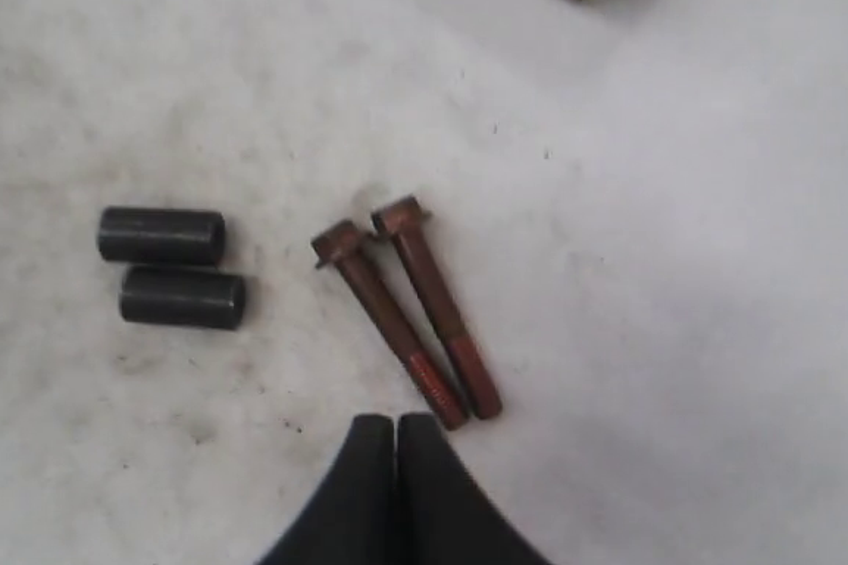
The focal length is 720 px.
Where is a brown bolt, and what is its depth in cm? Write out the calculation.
Location: (340, 246)
Edges: (329, 228), (437, 414)
Apparent span = √((437 - 329)² + (414 - 228)²) = 215 px
Real span ≈ 6.6 cm
Depth = focal length × real span / apparent span = 720 × 6.6 / 215 = 22.1 cm
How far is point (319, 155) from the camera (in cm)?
23.3
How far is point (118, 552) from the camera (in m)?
0.225
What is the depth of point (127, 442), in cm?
22.7
